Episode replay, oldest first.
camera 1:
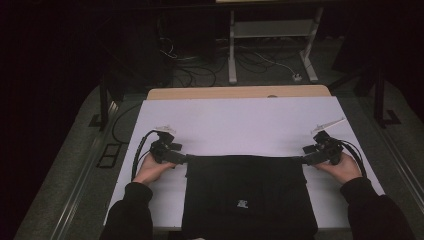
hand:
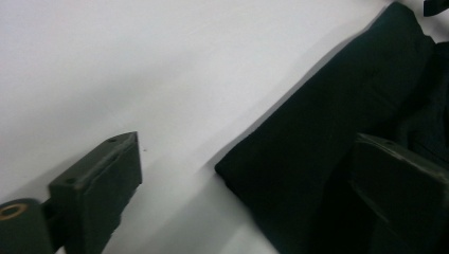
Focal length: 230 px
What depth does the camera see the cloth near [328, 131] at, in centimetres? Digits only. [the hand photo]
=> 16.5
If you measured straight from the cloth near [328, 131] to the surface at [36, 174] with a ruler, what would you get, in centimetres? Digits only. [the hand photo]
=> 17.0
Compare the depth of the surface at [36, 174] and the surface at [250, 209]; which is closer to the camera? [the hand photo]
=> surface at [36, 174]
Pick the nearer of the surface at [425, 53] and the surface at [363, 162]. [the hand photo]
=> surface at [363, 162]
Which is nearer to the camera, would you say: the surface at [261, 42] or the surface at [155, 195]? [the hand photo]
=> surface at [155, 195]
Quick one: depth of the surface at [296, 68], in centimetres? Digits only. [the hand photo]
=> 18.9
